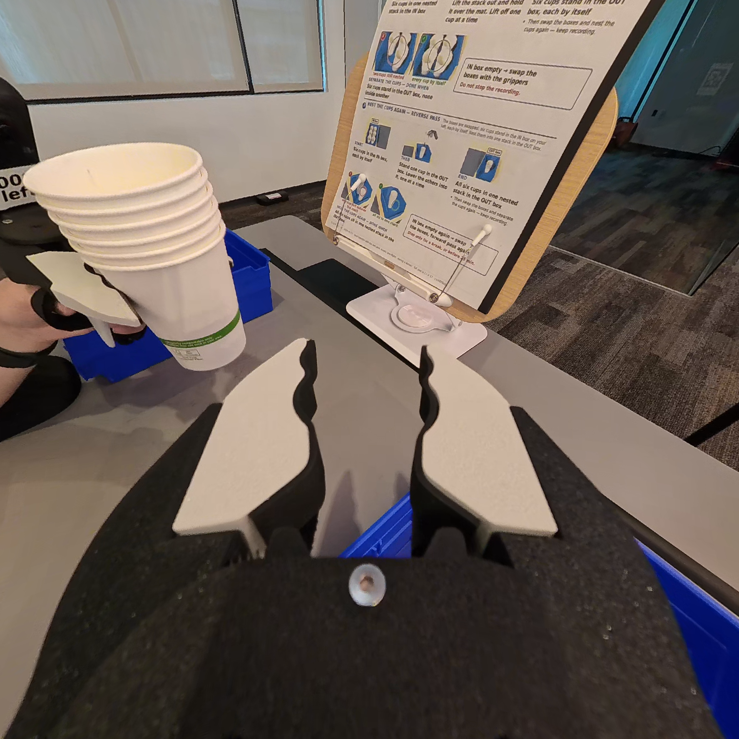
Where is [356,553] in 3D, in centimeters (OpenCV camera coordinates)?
(-0.9, 13.5, 22.7)

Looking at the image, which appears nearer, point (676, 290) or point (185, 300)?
point (185, 300)

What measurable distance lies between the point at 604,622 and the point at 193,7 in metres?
3.346

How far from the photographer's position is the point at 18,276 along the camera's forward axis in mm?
204

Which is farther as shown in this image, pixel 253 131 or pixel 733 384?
pixel 253 131

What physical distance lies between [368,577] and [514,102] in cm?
39.9

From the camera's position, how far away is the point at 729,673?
0.194 meters

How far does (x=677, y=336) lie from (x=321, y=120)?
10.748 ft

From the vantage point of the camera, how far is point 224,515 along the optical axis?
62mm

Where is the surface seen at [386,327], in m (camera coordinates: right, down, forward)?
(0.029, -0.073, 0.540)

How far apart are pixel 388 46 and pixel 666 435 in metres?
0.602

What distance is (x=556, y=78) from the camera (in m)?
0.269

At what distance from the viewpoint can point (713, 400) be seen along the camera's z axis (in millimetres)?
1394

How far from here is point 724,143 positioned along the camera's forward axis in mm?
3921

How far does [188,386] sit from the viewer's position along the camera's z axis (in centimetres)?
44.3

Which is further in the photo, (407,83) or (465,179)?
(407,83)

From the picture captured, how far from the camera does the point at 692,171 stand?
415.4 cm

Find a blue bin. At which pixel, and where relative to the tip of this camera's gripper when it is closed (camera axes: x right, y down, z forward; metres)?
[248, 276], offset (-0.188, -0.136, 0.341)

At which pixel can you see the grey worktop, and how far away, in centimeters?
(120, 432), 38.9 centimeters
